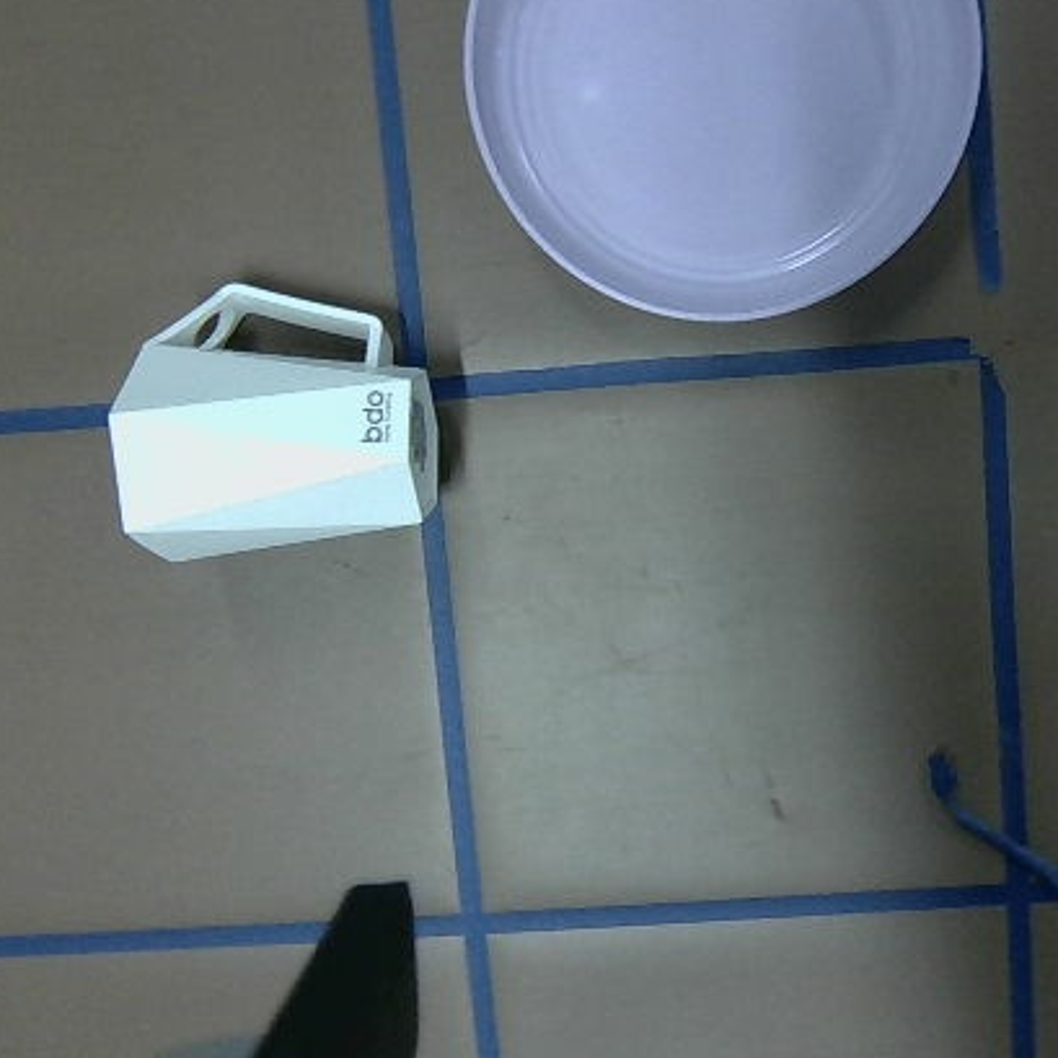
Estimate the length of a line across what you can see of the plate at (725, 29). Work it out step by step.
Real size: about 19.8 cm
Edge pixels: (466, 78), (979, 78)
Apparent size = 979 - 466 = 513 px
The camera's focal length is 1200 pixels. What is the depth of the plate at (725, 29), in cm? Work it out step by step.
Depth = focal length * real size / apparent size = 1200 * 19.8 / 513 = 46.3 cm
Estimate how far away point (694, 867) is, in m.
0.527
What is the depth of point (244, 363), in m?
0.458
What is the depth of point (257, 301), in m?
0.487
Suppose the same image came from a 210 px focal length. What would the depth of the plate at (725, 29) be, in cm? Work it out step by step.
Depth = focal length * real size / apparent size = 210 * 19.8 / 513 = 8.1 cm
